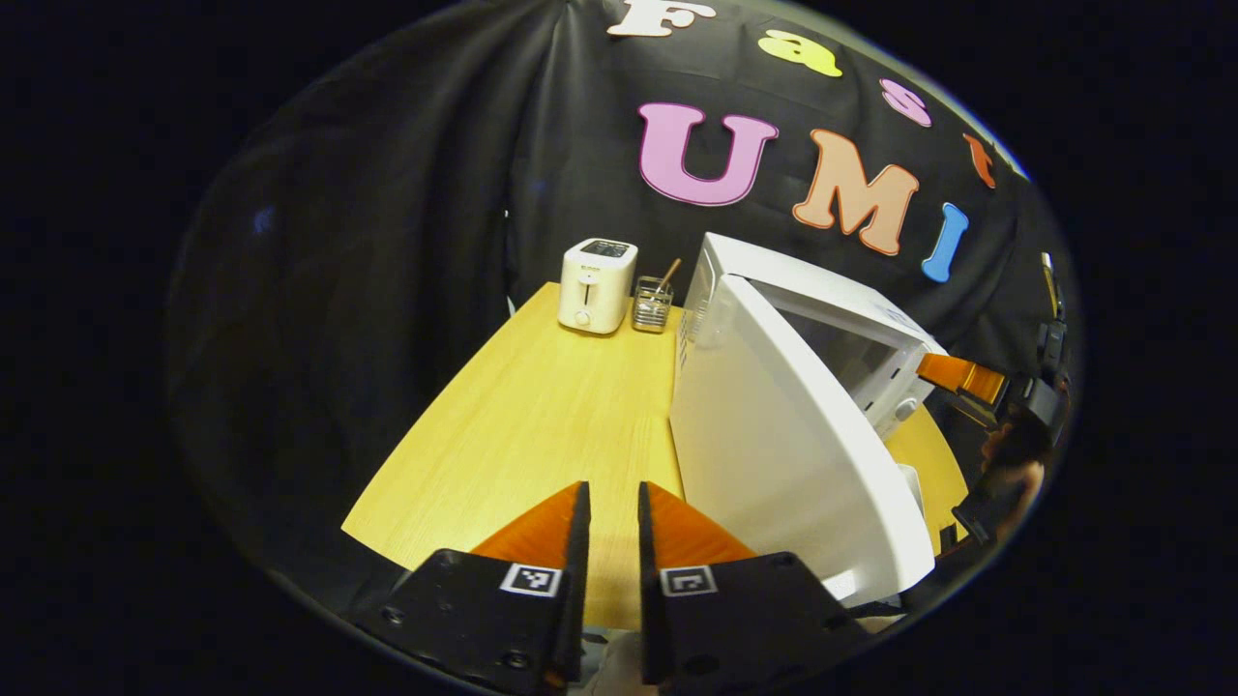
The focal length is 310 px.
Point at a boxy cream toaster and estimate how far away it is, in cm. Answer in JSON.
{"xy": [600, 262], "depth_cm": 51.3}
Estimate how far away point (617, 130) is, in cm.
55.4
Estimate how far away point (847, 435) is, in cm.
11.8
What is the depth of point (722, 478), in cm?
23.7
